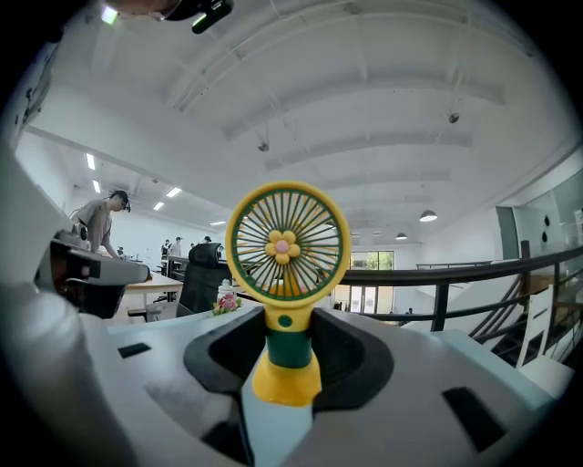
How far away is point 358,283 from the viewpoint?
605 mm

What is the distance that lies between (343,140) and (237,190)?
2.616 meters

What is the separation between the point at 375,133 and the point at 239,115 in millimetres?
2712

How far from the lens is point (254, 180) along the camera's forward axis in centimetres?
333.3

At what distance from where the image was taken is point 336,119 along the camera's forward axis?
2.049m

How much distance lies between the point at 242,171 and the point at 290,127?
1437 millimetres

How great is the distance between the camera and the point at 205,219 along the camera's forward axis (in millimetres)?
5119

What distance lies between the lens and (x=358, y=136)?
2.364m

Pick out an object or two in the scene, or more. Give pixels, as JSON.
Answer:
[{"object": "fan", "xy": [286, 242]}]

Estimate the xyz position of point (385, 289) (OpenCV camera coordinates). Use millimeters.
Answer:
(4568, 2469, 5635)

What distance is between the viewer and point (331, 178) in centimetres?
387.7

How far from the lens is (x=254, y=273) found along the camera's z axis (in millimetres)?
80

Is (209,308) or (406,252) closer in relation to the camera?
(209,308)

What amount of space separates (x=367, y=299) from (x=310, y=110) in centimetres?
744.5

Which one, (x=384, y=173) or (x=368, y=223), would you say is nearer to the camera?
(x=384, y=173)

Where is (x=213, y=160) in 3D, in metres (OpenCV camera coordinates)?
(-1.495, -1.515, 2.253)

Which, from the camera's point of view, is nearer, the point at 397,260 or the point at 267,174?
the point at 267,174

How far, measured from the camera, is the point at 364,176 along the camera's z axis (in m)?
3.559
